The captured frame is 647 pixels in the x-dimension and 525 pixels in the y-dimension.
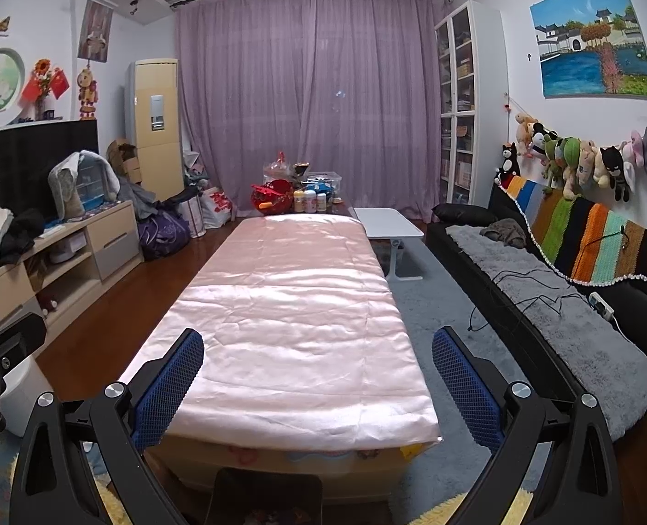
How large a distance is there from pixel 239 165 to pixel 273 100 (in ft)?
2.33

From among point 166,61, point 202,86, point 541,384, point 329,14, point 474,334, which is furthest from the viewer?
point 202,86

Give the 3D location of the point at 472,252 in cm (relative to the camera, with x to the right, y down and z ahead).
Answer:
(78.7, -4.6, 135.5)

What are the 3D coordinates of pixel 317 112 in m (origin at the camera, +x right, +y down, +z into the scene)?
(-0.051, -1.360, 2.321)

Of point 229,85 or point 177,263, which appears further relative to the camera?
point 229,85

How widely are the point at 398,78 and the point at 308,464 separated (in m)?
2.82

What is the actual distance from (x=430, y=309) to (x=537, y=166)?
3.956ft

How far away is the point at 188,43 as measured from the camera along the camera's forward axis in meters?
1.95

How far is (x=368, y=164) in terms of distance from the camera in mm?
2515

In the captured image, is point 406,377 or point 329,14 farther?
point 329,14

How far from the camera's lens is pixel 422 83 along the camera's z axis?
217.0 cm

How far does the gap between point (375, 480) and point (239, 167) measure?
2.69 m

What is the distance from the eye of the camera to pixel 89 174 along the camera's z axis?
131.5 cm

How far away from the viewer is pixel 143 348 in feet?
1.54

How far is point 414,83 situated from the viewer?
218.2 centimetres

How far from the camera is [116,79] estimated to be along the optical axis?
1.69 m

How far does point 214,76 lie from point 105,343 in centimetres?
245.4

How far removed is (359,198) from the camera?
2.64 m

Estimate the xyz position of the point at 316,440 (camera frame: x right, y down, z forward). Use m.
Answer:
(-0.008, 0.244, 0.334)

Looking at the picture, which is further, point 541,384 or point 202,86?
point 202,86

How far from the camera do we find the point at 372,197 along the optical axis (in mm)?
2634

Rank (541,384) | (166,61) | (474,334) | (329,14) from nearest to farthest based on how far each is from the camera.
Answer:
(541,384), (474,334), (166,61), (329,14)

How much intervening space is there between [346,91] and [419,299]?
1.97 m
